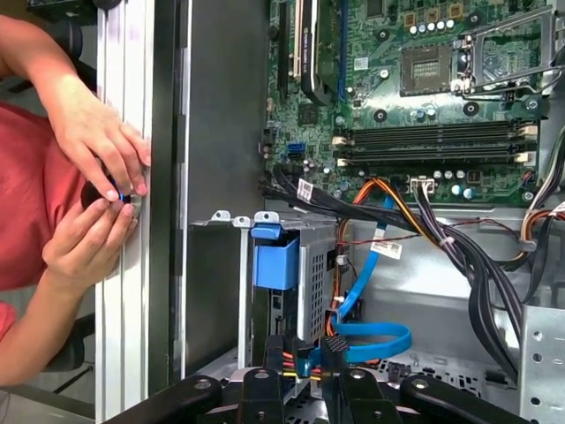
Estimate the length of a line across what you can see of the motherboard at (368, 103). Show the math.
Actual size ≈ 24.8 cm
Opposite edges: (267, 103), (546, 103)
Size in pixels = 546 - 267 = 279 px
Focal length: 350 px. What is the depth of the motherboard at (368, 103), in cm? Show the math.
Depth = focal length · actual size / size in pixels = 350 · 24.8 / 279 = 31.1 cm
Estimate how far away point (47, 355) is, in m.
0.573
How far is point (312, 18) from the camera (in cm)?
28.1
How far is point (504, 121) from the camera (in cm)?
27.9
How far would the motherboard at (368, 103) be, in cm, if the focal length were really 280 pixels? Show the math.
Depth = focal length · actual size / size in pixels = 280 · 24.8 / 279 = 24.9 cm
